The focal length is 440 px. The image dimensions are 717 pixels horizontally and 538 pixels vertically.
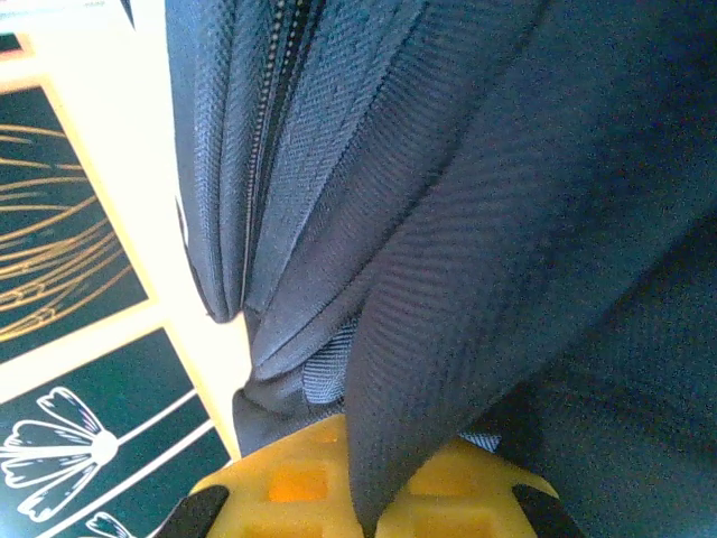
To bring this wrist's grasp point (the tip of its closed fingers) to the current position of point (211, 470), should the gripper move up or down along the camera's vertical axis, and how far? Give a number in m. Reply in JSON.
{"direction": "down", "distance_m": 0.256}

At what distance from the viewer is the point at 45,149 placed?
0.56m

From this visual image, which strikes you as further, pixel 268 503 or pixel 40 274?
pixel 40 274

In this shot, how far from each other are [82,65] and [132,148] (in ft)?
0.39

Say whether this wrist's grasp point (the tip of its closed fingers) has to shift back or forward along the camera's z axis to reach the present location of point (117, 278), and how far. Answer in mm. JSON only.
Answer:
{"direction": "forward", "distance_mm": 507}

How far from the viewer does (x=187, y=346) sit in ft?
2.09

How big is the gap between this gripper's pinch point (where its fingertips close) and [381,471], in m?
0.03

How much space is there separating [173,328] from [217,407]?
0.442ft

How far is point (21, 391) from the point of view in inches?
21.62

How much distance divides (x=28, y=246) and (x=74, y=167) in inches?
4.56

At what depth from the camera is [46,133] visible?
56.5 cm

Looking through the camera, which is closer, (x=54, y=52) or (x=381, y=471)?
(x=381, y=471)

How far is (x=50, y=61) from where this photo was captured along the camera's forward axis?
1.858ft

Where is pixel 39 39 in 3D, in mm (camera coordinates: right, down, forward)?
(-406, -298, 560)

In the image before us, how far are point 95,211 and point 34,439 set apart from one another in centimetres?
30.1

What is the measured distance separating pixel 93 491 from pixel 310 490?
0.67 m

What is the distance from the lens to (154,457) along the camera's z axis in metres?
0.62

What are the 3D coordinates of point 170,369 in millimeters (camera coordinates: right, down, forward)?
(-267, 136, 628)

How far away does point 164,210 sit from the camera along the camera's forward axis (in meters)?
0.62

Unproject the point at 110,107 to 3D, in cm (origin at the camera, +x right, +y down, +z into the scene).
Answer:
(-33.7, -22.6, 59.5)

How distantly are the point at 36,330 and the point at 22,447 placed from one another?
5.77 inches

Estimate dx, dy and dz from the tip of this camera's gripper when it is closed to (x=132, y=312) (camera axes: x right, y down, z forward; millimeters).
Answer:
(-313, 19, 514)

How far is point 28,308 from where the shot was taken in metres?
0.55

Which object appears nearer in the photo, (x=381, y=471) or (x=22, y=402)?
(x=381, y=471)

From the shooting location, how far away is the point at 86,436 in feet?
1.90
